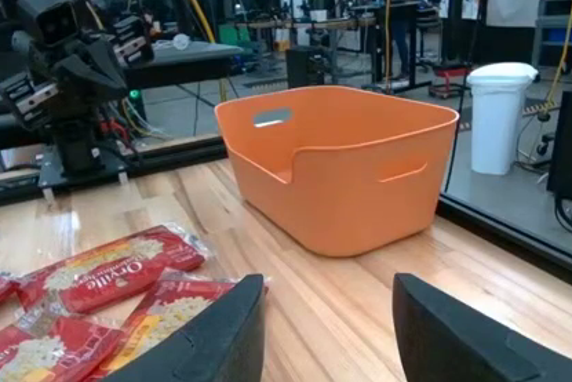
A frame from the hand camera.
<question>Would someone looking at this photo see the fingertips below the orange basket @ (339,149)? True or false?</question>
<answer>True</answer>
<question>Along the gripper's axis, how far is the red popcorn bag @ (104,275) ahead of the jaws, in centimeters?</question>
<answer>28.0</answer>
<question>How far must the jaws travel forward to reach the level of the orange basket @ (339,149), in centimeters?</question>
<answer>27.7</answer>
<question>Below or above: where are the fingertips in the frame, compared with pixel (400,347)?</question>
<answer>Above</answer>
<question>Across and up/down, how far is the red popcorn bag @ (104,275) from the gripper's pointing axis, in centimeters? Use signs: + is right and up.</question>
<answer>-19.0, -14.7</answer>
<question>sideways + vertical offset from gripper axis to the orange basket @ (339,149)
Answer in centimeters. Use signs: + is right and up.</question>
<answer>2.9, -2.6</answer>
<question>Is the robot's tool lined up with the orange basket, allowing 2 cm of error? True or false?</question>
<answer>False</answer>
